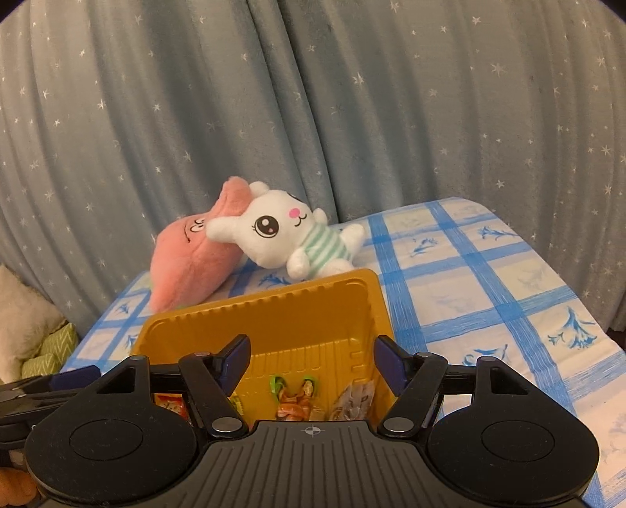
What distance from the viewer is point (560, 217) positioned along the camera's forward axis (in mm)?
617

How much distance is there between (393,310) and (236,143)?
0.399 metres

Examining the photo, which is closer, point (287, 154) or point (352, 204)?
point (287, 154)

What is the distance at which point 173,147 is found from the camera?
1.790ft

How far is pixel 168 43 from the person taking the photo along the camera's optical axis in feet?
1.420

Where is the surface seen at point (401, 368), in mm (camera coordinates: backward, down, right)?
(-98, 35, 32)

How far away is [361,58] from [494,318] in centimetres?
44.4

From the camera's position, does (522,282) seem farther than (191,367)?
Yes

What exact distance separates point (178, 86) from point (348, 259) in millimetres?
527

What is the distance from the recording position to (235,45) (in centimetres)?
38.0

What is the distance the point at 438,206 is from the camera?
19.70 inches

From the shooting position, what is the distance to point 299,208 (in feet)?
1.180

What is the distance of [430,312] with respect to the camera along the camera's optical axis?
11.67 inches

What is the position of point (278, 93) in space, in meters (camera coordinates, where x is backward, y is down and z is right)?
(-0.460, -0.321, -0.062)

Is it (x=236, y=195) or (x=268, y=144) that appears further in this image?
(x=268, y=144)

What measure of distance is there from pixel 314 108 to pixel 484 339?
0.479 m

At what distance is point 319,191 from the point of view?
0.562 meters

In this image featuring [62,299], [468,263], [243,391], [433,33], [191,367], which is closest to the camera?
[191,367]

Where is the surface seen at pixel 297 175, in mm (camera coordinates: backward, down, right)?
(-534, -180, -29)

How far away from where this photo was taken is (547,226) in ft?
2.015

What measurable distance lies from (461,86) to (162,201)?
0.698 meters

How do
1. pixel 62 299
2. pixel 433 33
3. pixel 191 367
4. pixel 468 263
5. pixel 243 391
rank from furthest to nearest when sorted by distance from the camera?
pixel 62 299
pixel 433 33
pixel 468 263
pixel 243 391
pixel 191 367

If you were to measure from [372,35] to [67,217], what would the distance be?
2.925 ft
